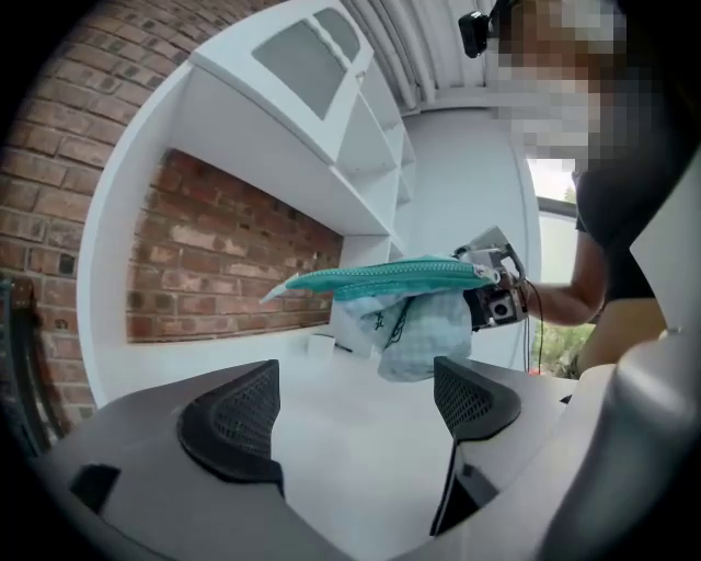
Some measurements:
distance camera the spot at pixel [271, 147]
Measure in mm. Tell me briefly.
Answer: 243 mm.
Is the separation between the spot at pixel [230, 232] and the camera under 800 mm?
Answer: Yep.
Please verify whether the lens is less than 440 mm from the spot at pixel [441, 207].
Answer: Nope.
Looking at this photo, is the spot at pixel [423, 157] farther from the camera than the spot at pixel [290, 357]?
Answer: Yep.
